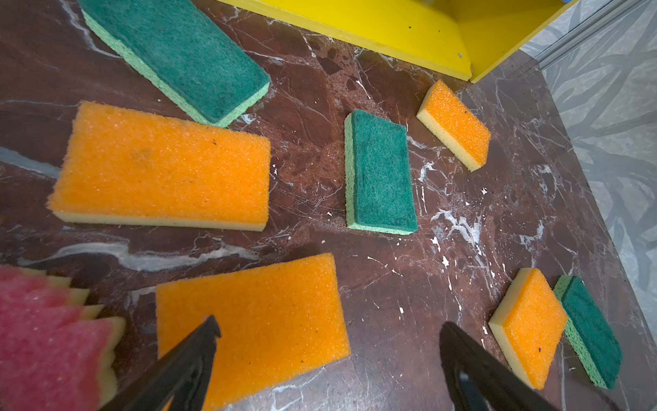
- how far is the hand from the orange sponge at <256, 320> at the finger tips
In centimeters, please. Just the number.
= 7.5
